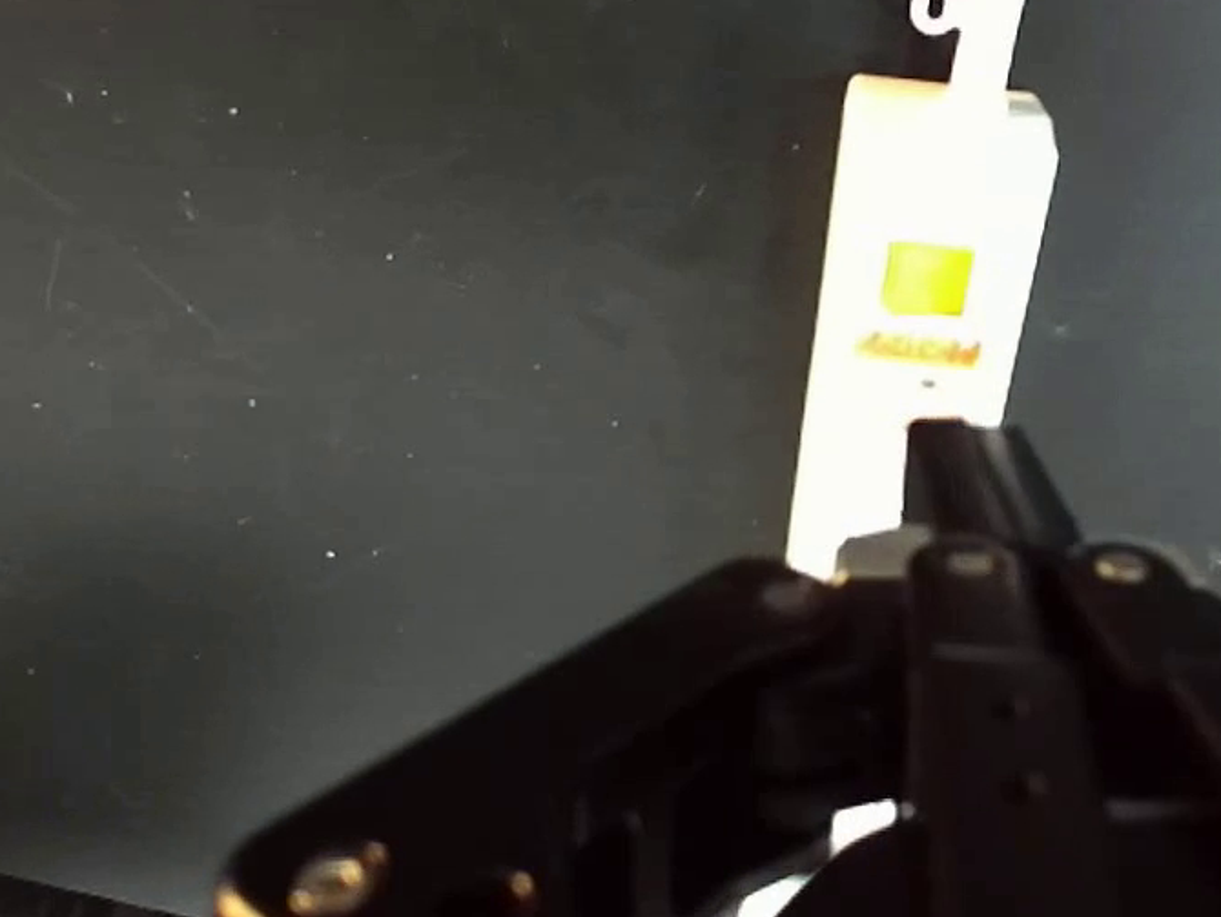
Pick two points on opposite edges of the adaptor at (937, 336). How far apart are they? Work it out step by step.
Actual span: about 5.2 cm
Edges: (814, 320), (1015, 347)
Apparent span = sqrt((1015 - 814)^2 + (347 - 320)^2) = 203 px
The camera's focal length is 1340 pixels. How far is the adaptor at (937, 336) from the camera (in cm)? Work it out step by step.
Depth = focal length * actual span / apparent span = 1340 * 5.2 / 203 = 34.3 cm
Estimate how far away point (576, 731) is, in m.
0.10
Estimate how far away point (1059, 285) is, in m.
0.37
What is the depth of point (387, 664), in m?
0.46
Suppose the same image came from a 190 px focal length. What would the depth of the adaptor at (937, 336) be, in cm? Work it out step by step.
Depth = focal length * actual span / apparent span = 190 * 5.2 / 203 = 4.9 cm
